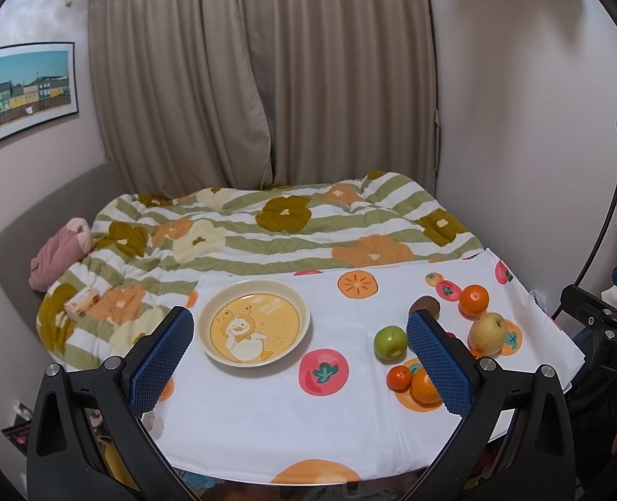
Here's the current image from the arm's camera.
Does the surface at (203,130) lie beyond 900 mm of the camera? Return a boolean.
true
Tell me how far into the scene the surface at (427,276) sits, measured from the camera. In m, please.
roughly 0.505 m
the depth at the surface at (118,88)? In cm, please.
roughly 97.7 cm
